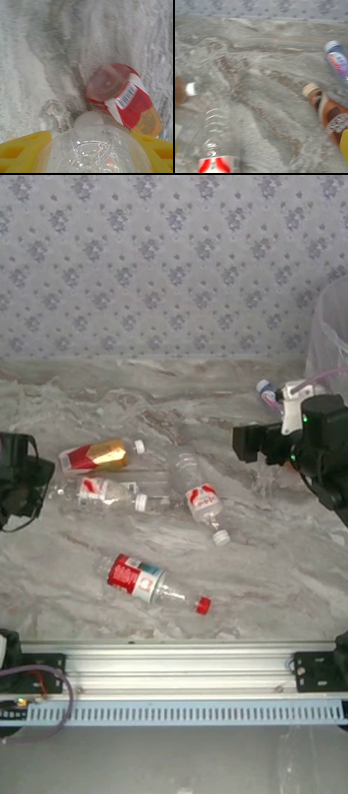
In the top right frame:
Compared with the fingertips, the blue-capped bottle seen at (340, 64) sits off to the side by 6.6 in to the right.
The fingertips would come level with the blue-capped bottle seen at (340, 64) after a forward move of 9.5 in.
